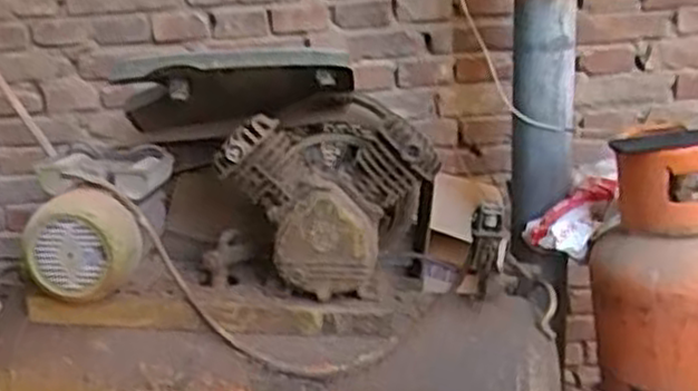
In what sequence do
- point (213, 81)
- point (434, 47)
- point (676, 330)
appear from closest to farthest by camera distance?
1. point (676, 330)
2. point (213, 81)
3. point (434, 47)

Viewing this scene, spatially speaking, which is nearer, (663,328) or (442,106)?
(663,328)

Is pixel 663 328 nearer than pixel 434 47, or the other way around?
pixel 663 328

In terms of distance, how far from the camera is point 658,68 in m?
1.589

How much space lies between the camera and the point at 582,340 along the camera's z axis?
178.0cm

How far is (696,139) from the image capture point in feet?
4.043

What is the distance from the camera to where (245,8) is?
164.1 cm

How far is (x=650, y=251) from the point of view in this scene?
1.288m

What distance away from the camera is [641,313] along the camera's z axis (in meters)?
1.267

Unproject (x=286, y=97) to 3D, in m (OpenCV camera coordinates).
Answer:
(-0.113, -0.176, 1.435)

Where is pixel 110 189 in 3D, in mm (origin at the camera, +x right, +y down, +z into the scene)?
(-386, -9, 1296)

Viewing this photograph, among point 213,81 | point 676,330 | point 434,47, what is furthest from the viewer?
point 434,47

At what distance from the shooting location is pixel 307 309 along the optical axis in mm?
1293

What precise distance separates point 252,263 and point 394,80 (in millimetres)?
505

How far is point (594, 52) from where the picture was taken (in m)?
1.565

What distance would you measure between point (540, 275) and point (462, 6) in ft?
1.841

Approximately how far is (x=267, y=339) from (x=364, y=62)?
0.646 m

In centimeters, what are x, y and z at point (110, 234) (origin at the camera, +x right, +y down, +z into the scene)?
(-36.8, 6.0, 123.6)

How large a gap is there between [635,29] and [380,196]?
65.6 cm

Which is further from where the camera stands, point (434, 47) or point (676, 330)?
point (434, 47)

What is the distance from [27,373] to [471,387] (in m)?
0.712

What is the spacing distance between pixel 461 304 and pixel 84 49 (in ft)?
3.143

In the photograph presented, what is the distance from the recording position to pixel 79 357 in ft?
4.265
